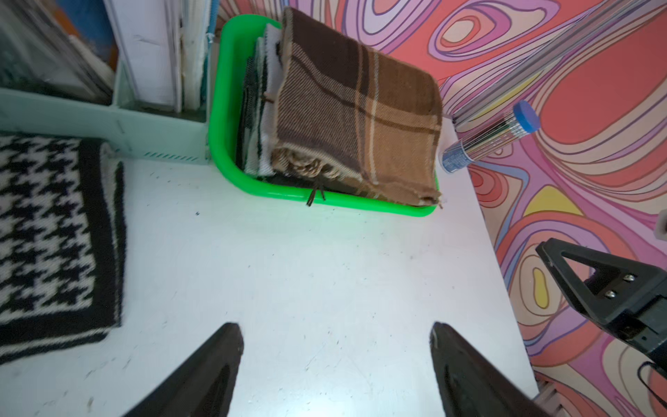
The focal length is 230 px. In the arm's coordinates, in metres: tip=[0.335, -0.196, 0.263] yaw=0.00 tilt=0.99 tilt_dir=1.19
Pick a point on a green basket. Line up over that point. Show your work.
Green basket: at (241, 31)
Where the gripper would land: (237, 322)
Gap right in the image: about -0.065 m
Gap up in the image: about 0.350 m
Image right, in the arm's axes = (cos(yaw), sin(yaw)) = (cos(0.00), sin(0.00)) = (1.000, 0.000)
Image up, in the arm's axes = (-sin(yaw), cos(yaw)) = (0.000, 1.000)
Move = gap right * image right + gap up * image up = -0.065 * (1.000, 0.000) + 0.350 * (0.000, 1.000) = (-0.065, 0.350) m
Target = tip + move = (0.335, -0.196) + (-0.065, 0.350) = (0.270, 0.154) m
Distance to move = sqrt((-0.065)^2 + 0.350^2) = 0.356 m
Lined up already (within 0.02 m)? 0.356 >= 0.02, so no
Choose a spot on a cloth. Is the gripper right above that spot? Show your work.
Cloth: at (61, 177)
Where the gripper would land: (237, 322)
Gap right in the image: about -0.185 m
Gap up in the image: about 0.119 m
Image right, in the arm's axes = (cos(yaw), sin(yaw)) = (cos(0.00), sin(0.00)) = (1.000, 0.000)
Image up, in the arm's axes = (-sin(yaw), cos(yaw)) = (0.000, 1.000)
Move = gap right * image right + gap up * image up = -0.185 * (1.000, 0.000) + 0.119 * (0.000, 1.000) = (-0.185, 0.119) m
Target = tip + move = (0.335, -0.196) + (-0.185, 0.119) = (0.150, -0.077) m
Distance to move = sqrt((-0.185)^2 + 0.119^2) = 0.220 m
Lined up (within 0.02 m)? 0.220 >= 0.02, so no
